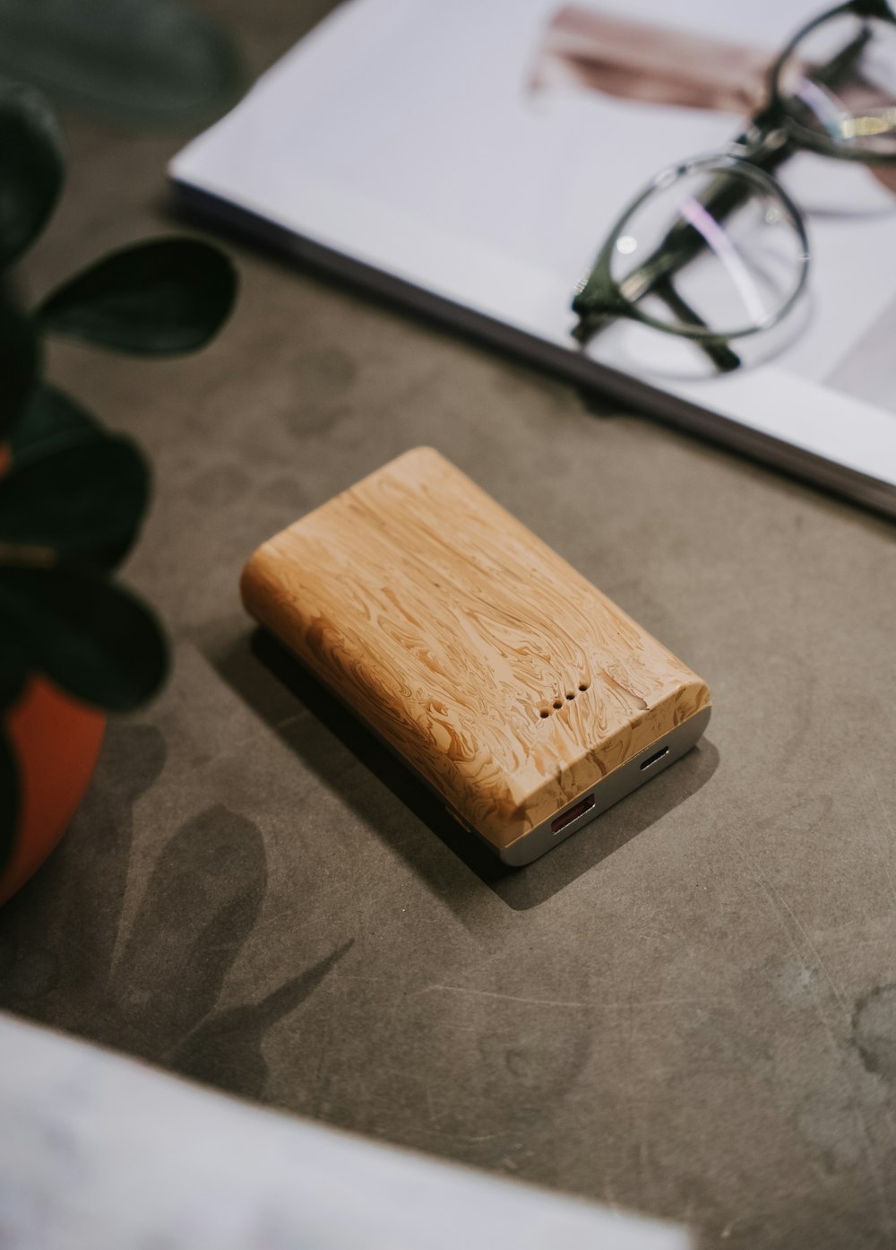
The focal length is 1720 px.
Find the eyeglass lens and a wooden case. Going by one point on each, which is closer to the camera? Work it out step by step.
Eyeglass lens: pixel (710, 253), depth ≈ 43.8 cm
Wooden case: pixel (474, 654), depth ≈ 35.6 cm
Comparison: 35.6 < 43.8
Closer: wooden case
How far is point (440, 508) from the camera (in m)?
0.379
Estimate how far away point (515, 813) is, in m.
0.340
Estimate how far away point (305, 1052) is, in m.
0.344
